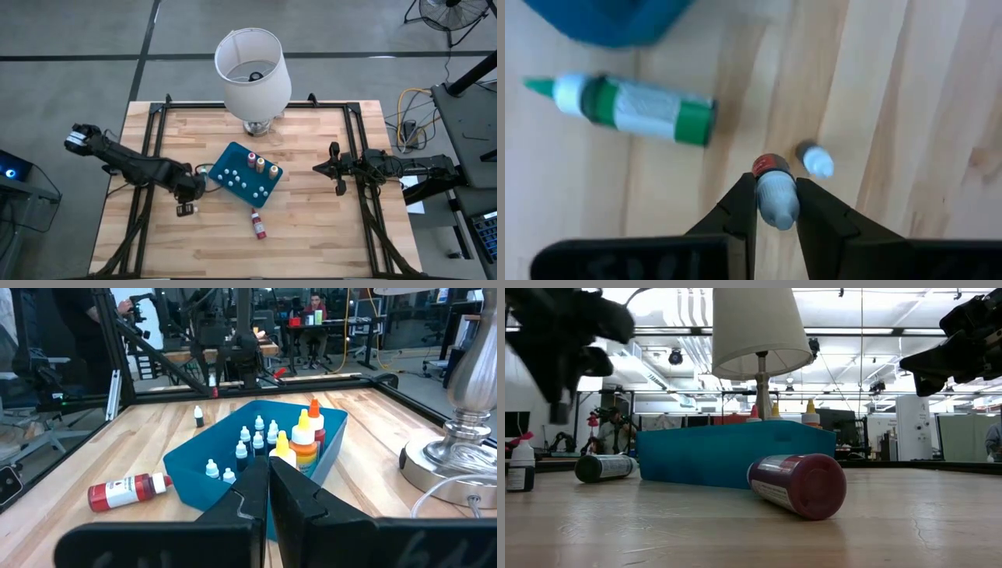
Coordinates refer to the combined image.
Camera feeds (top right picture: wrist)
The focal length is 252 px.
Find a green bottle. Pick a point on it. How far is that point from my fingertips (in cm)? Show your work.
Where the fingertips would meet: pixel (779, 186), depth: about 11.0 cm
Green bottle: pixel (633, 111), depth: about 15.0 cm
Forward = object depth - fingertip depth = 15.0 - 11.0 = 4.0 cm
Right of the fingertips: about -8.4 cm
Down from the fingertips: about -3.8 cm
Straight-line distance = sqrt(forward^2 + right^2 + down^2) = sqrt(4.0^2 + (-8.4)^2 + (-3.8)^2) = 10.0 cm
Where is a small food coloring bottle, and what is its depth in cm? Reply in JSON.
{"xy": [775, 200], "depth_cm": 8.7}
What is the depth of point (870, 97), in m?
0.197
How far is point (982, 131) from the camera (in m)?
0.211
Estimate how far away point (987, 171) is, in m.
0.219
